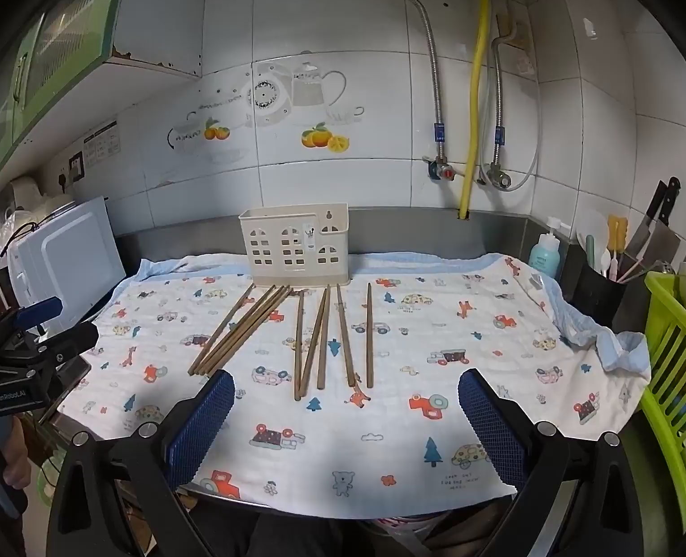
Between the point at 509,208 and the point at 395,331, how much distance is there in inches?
17.97

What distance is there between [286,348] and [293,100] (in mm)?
485

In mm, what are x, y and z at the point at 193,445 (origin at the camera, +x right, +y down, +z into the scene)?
(-47, 52, 66)

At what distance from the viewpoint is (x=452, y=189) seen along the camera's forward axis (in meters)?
0.568

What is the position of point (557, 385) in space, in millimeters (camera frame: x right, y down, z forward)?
(288, 138, 267)

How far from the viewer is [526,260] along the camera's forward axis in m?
0.569

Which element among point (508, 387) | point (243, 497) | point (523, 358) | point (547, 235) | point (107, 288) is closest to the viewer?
point (243, 497)

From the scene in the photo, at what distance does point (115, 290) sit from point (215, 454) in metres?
0.566

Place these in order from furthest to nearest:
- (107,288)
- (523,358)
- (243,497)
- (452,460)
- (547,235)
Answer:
(107,288), (547,235), (523,358), (452,460), (243,497)

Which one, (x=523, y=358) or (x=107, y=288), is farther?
(x=107, y=288)

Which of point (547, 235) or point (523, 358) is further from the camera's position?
point (547, 235)

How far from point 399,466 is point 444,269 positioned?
433 mm

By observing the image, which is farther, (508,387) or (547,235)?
(547,235)

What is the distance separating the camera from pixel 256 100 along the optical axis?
18.94 inches

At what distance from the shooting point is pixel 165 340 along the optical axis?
15.13 inches

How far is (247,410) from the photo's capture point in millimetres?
279

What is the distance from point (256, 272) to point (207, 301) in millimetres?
112

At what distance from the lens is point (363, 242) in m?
0.608

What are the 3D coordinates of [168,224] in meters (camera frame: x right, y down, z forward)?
(-0.456, -0.149, 0.613)

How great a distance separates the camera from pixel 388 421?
0.860 ft

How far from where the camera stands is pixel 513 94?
43.8cm

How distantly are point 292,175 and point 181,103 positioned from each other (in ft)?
1.127

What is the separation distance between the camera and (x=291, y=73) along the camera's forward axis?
45.5 cm
